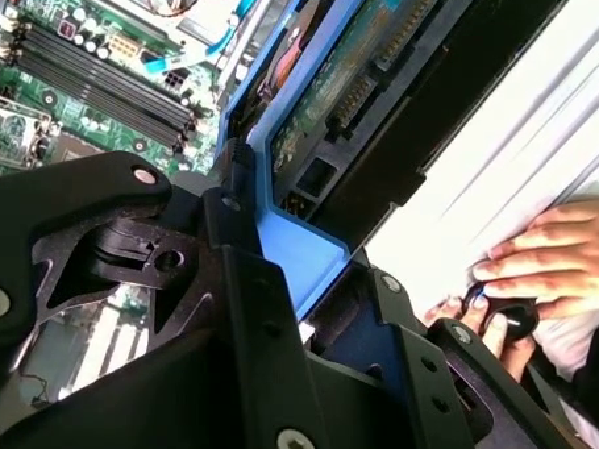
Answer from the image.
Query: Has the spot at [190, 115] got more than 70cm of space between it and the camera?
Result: No.
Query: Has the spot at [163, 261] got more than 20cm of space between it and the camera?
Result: No.
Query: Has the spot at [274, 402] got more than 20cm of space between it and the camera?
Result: No.
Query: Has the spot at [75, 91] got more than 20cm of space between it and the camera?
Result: Yes.
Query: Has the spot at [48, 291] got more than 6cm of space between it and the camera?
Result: Yes.
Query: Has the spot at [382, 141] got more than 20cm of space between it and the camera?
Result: No.
